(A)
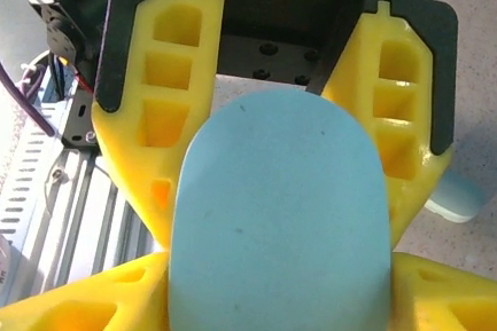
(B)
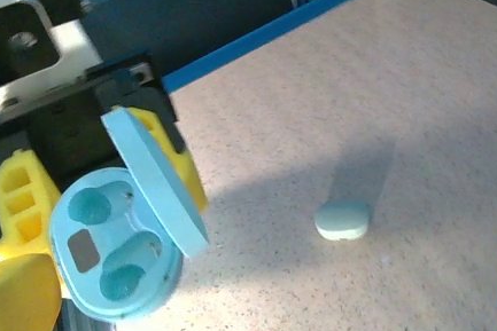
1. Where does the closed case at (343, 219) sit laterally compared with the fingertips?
right 7.2cm
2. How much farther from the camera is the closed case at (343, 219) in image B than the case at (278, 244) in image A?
40.1cm
